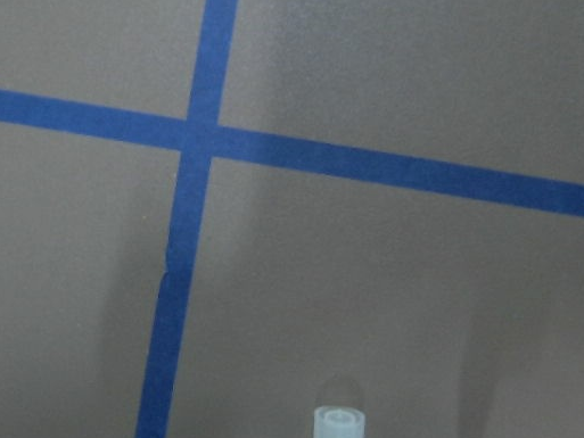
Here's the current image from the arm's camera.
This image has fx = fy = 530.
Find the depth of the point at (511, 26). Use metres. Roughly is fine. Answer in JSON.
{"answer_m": 0.17}
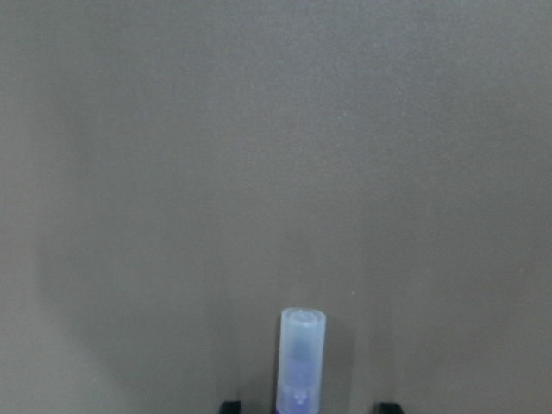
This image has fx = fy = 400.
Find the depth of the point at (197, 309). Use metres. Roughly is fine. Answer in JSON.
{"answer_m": 0.15}
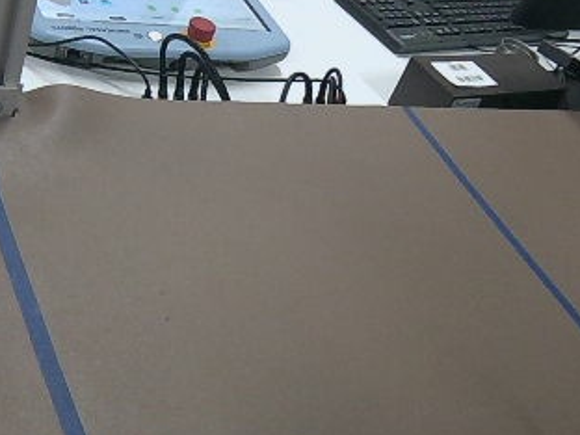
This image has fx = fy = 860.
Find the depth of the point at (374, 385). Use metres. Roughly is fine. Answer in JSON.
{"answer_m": 0.53}
